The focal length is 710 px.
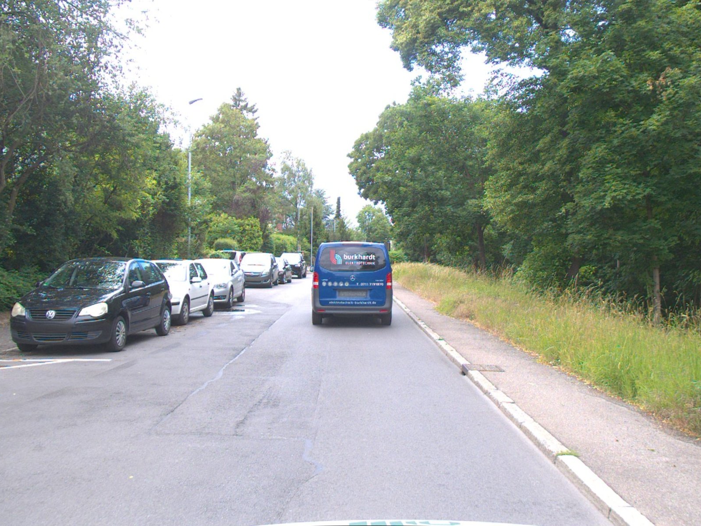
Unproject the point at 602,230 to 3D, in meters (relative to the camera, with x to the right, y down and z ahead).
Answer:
(5.86, -0.72, 16.33)

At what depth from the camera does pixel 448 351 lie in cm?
1177

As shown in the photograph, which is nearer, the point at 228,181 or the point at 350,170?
the point at 228,181

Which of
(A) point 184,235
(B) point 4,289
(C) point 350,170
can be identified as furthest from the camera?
(C) point 350,170

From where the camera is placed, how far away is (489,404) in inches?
293

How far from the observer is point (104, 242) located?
78.8 feet

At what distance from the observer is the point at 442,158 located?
36.1m

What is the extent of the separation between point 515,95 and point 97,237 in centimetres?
1403

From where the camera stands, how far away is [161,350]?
1149 centimetres

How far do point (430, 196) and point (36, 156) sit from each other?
2010 centimetres

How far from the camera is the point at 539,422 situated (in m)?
6.37

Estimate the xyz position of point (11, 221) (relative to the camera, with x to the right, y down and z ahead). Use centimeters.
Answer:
(-737, -87, 1556)

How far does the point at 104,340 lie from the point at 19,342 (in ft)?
4.29

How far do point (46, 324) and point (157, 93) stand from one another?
11.2 meters

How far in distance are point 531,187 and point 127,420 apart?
1503 cm

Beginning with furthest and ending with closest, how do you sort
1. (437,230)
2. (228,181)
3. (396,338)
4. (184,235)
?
(228,181) > (437,230) > (184,235) > (396,338)

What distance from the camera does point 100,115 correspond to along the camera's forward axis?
1700 cm

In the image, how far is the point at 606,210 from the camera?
16.5 meters

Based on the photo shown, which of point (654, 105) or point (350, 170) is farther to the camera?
point (350, 170)

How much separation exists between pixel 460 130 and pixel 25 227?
88.8 feet

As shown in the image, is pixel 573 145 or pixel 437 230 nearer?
pixel 573 145

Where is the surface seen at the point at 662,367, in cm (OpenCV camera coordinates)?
(332, 105, 743)

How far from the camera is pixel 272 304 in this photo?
22.9 metres
